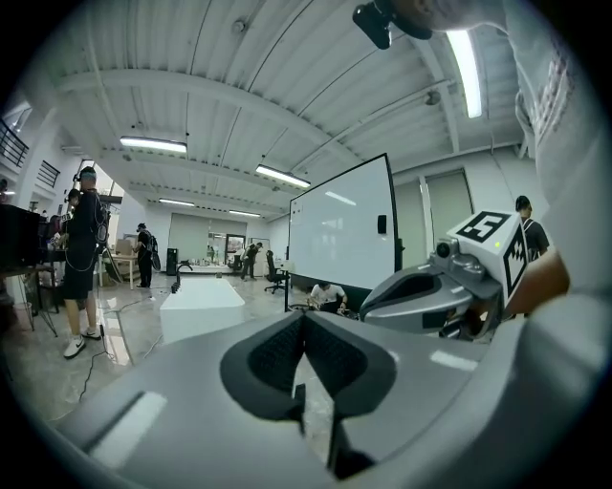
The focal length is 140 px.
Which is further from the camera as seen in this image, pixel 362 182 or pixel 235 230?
pixel 235 230

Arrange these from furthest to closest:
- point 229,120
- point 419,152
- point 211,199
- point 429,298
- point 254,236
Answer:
1. point 254,236
2. point 211,199
3. point 419,152
4. point 229,120
5. point 429,298

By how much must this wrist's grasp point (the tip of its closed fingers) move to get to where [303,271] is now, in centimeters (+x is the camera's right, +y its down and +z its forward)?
(-1.4, 20.4, 129.7)

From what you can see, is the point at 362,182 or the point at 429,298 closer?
the point at 429,298

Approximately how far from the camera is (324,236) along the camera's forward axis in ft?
3.92

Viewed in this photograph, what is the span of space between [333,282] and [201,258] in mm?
5980

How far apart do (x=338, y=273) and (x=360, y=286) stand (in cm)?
19.7

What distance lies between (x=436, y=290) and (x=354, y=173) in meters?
1.07

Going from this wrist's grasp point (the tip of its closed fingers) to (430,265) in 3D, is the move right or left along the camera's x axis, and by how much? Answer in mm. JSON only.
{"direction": "right", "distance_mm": 147}

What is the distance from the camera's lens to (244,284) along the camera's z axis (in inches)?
175.35

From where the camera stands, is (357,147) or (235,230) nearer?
(357,147)

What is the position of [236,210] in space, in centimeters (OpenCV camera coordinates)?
(-247.4, -129.4, 493.7)

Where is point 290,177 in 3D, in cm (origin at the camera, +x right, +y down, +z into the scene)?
(-27.1, -133.3, 263.4)

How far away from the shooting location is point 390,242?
750 mm

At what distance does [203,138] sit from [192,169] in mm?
823

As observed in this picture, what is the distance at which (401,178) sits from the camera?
7.973ft

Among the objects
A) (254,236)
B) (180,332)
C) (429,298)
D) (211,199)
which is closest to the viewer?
(429,298)

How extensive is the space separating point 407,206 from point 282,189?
293.1 cm

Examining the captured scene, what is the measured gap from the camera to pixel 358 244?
3.047ft

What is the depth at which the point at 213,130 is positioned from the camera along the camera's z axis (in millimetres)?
1671

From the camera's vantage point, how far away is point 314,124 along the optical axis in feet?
5.63

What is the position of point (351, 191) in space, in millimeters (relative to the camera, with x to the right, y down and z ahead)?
(345, -398, 991)

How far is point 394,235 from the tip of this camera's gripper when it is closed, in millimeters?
806

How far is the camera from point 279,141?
2.08m

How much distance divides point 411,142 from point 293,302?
12.634ft

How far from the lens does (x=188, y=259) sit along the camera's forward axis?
4.85 meters

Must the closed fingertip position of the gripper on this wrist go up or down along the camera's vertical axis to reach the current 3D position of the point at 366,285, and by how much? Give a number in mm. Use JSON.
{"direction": "down", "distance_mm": 195}
